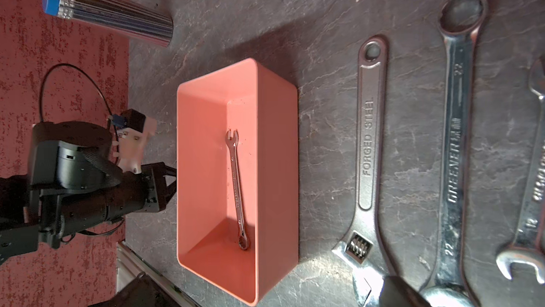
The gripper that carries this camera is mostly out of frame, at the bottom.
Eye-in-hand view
left/right shift for the open-ended spanner at (463, 13): right: 163 mm
the salmon-pink storage box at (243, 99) along-axis offset from the gripper tips: 308 mm
left/right shift for the salmon-pink storage box: left: 31 mm
Camera frame vertical offset sign from the gripper axis for the open-ended spanner at (463, 13): up
end effector to the open-ended spanner at (463, 13) axial: 166 mm
